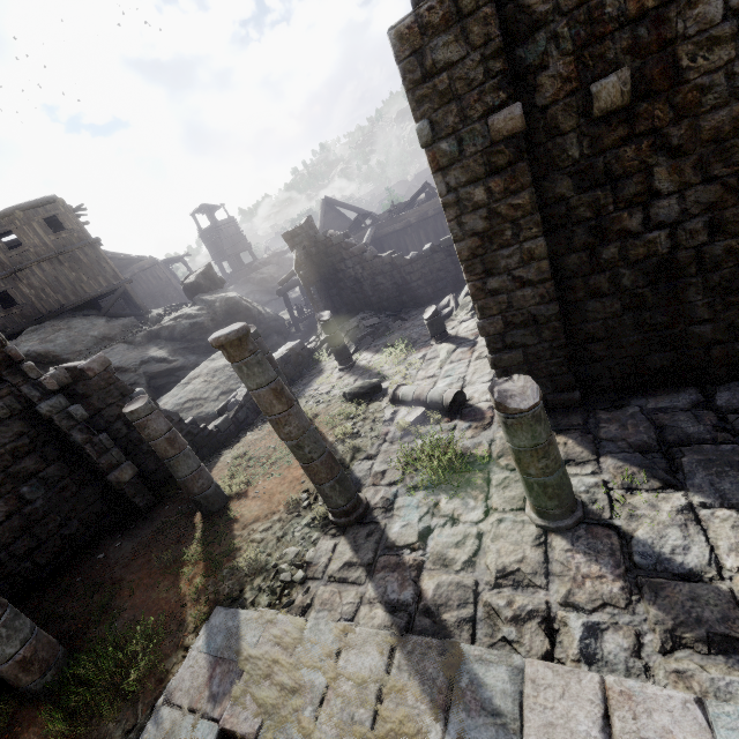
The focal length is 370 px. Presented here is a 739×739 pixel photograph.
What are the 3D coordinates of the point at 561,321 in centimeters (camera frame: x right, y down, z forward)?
(321, -80, 616)

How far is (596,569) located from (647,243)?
15.0 feet

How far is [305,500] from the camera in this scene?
25.0ft

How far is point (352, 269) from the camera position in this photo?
701 inches

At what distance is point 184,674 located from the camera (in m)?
5.11

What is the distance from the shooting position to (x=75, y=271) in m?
22.8

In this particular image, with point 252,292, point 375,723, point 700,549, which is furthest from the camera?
point 252,292

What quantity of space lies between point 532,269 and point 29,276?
90.9 ft

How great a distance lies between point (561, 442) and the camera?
6254 millimetres

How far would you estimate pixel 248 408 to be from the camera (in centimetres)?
1300

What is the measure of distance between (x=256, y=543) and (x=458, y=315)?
9.99 meters

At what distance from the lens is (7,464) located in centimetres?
745

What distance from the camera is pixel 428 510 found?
614cm

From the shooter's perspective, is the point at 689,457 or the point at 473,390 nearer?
the point at 689,457

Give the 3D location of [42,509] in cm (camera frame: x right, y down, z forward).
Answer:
(-687, 294, 775)

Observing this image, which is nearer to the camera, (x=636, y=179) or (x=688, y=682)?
(x=688, y=682)

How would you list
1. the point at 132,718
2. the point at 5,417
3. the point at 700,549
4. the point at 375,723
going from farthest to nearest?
the point at 5,417 → the point at 132,718 → the point at 700,549 → the point at 375,723

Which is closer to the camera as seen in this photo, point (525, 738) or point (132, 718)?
point (525, 738)

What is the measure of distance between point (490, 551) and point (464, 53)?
6.56m

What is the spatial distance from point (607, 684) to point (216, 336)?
219 inches

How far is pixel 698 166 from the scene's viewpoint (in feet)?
15.8

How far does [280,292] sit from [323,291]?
7180 millimetres

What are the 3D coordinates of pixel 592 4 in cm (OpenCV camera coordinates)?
(267, -437, 442)
